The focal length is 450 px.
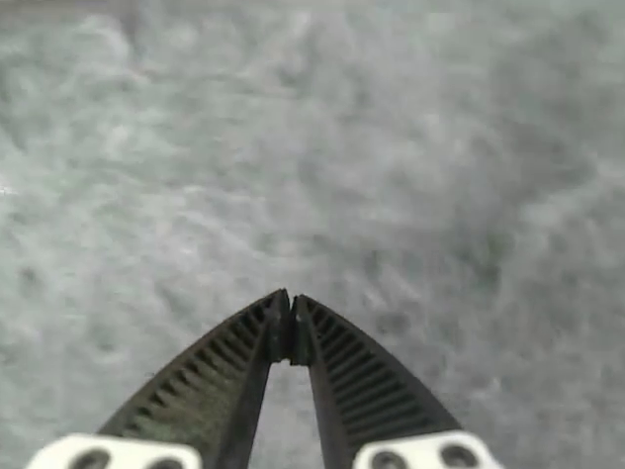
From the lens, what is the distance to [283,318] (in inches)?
4.72

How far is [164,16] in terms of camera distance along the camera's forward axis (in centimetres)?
14.6

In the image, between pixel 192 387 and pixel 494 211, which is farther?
pixel 494 211

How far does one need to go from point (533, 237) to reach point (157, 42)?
0.139 metres

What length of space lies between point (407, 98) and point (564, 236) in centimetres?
6.9

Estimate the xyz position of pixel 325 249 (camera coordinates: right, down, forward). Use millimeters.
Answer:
(4, 5, 149)

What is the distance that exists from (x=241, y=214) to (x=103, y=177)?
0.154ft

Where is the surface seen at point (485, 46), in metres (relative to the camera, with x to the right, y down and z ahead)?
(0.056, -0.062, 0.148)

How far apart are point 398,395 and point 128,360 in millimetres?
97

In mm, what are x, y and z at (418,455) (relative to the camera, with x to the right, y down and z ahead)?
(17, 35, 73)

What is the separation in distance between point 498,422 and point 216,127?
13.5 centimetres

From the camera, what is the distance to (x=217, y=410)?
0.085 meters

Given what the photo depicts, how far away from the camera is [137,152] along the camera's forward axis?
146 mm

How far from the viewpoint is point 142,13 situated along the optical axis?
0.146m

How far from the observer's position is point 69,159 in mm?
146

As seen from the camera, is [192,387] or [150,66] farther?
[150,66]

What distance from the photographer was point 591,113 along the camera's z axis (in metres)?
0.149

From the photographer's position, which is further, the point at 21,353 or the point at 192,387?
the point at 21,353

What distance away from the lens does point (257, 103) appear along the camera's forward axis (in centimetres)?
14.8

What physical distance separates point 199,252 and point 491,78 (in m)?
0.112

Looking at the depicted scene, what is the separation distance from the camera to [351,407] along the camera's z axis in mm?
88
